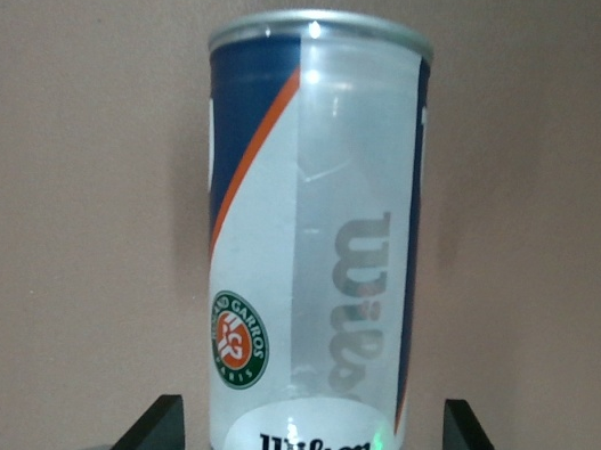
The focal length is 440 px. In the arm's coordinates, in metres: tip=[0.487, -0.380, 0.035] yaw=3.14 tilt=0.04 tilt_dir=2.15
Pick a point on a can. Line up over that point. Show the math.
Can: at (317, 103)
Going straight down, the gripper lands at: (314, 423)
Offset right in the image: about 0.006 m
Offset up in the image: about 0.107 m
Image right, in the arm's axes = (cos(yaw), sin(yaw)) = (cos(3.14), sin(3.14)) = (-1.000, 0.002)
Image up, in the arm's axes = (-sin(yaw), cos(yaw)) = (-0.002, -1.000)
Move = offset right * image right + offset up * image up = 0.006 * (-1.000, 0.002) + 0.107 * (-0.002, -1.000) = (-0.006, -0.107) m
Target = tip + move = (0.487, -0.380) + (-0.006, -0.107) = (0.481, -0.487) m
Distance to move = sqrt((-0.006)^2 + (-0.107)^2) = 0.107 m
Lined up before the move (within 0.02 m)? 0.107 >= 0.02, so no
